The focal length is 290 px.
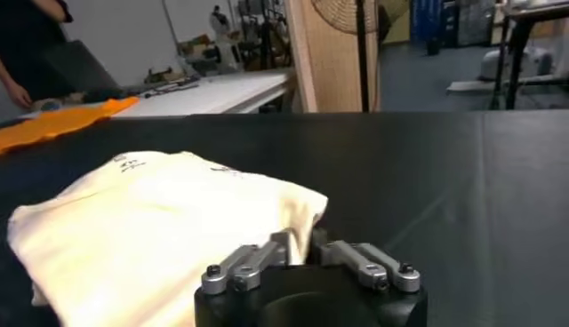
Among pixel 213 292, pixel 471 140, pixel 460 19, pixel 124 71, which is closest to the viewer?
pixel 213 292

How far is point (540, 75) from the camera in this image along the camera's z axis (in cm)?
284.6

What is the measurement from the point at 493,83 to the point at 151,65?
152.88 inches

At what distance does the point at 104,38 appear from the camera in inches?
122.72

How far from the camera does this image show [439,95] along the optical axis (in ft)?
9.820

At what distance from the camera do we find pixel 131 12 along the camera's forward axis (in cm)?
332.4

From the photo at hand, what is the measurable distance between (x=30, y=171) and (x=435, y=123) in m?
0.699

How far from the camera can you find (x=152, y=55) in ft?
11.775

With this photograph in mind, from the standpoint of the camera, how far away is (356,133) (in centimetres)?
40.1

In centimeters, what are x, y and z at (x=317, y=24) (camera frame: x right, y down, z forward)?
(17.6, -80.3, 162.0)

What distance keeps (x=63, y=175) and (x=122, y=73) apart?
3351mm

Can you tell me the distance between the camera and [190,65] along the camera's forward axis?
8.938 feet

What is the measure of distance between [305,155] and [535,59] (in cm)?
364.2

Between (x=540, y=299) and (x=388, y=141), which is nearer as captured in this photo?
(x=540, y=299)

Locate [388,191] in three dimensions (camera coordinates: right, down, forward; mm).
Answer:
(94, 21, 268)

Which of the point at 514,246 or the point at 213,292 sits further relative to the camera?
the point at 514,246

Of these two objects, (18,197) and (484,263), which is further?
(18,197)

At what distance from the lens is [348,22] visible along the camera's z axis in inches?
52.69

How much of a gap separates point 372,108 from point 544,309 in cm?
178.0

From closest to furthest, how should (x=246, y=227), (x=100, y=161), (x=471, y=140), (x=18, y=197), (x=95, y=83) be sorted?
(x=246, y=227) → (x=471, y=140) → (x=18, y=197) → (x=100, y=161) → (x=95, y=83)

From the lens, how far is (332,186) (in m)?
0.297

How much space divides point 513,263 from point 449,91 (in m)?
3.393

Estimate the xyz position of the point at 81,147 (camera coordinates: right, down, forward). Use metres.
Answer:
(-0.461, -0.049, 0.652)
